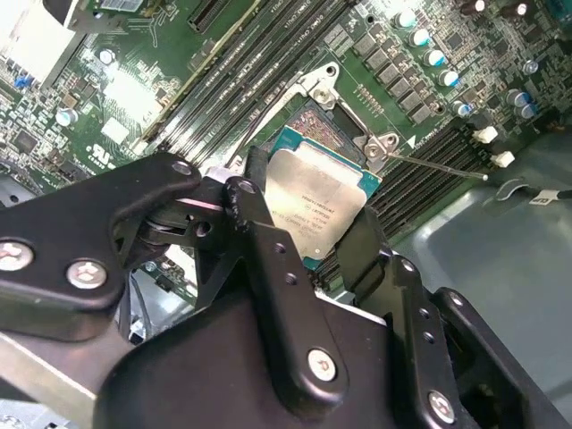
Question: The cpu near [317, 201] — depth? Measure in centimeters. A rough figure will do. Spell it out.
Answer: Fourteen centimetres

Question: What margin of depth does the point at [153, 119] have over the point at [371, 323]? Measure in centimeters. A rough figure will do. Spell it out.
Answer: Twelve centimetres

Question: What distance is the point at [334, 58] from the camera at? Measure in centimeters. A rough figure will do. Spell it out.
Answer: Twenty centimetres

Question: Tell me how far into the scene the point at [190, 231] sits, measured from the camera. Measure in centimeters. A rough figure will do. Spell it out.
Answer: Ten centimetres

Question: What distance is there between the cpu near [317, 201] and the point at [173, 80]? Measure in centimeters. A rough figure will do. Spell it out.
Answer: Twelve centimetres

Question: Who's closer to the camera, the point at [95, 355] or the point at [490, 374]?
Answer: The point at [95, 355]

Question: Could you estimate how far the point at [173, 80] is from the camera? Measure in centimeters. A rough figure will do. Spell it out.
Answer: Twenty centimetres

